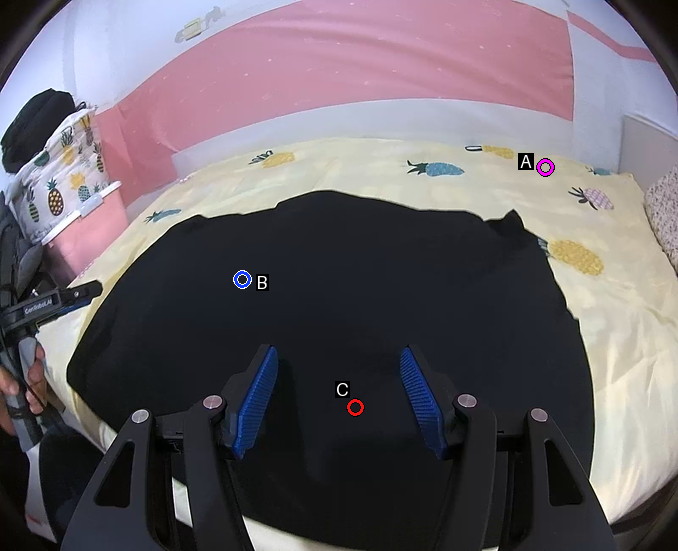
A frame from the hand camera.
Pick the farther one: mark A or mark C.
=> mark A
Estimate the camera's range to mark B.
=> around 8.7 inches
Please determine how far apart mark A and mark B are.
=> around 36.0 inches
